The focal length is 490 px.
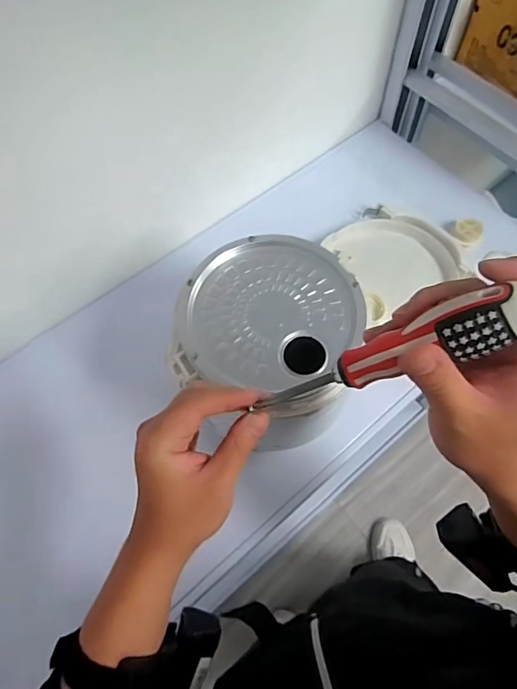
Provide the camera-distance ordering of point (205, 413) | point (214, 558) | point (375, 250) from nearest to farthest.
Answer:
point (205, 413), point (214, 558), point (375, 250)

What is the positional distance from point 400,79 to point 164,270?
0.519 meters

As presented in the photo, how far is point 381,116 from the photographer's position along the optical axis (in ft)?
2.903

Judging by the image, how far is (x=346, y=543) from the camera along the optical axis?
58.95 inches

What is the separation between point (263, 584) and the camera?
137.7 centimetres

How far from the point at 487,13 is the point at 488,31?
0.095 ft

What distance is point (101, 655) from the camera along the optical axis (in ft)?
1.092

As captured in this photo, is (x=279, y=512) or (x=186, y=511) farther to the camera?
(x=279, y=512)

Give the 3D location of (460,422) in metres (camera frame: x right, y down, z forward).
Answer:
(0.109, 0.042, 0.265)

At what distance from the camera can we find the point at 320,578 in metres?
1.468

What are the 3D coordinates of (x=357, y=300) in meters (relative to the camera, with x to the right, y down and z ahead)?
(0.102, -0.046, 0.498)

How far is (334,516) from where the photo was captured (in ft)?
4.876

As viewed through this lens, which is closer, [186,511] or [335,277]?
[186,511]

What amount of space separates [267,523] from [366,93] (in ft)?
2.313

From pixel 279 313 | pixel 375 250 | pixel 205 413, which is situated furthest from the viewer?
pixel 375 250

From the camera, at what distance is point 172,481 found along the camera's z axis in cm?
33.7

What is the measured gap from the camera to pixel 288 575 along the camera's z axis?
1421mm

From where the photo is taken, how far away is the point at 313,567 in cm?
145.9

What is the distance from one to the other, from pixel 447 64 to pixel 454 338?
0.774 m

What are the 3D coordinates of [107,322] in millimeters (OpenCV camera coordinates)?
(-231, -35, 761)

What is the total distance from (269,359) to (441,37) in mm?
663

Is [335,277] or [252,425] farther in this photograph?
[335,277]

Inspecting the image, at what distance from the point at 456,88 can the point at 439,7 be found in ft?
0.476
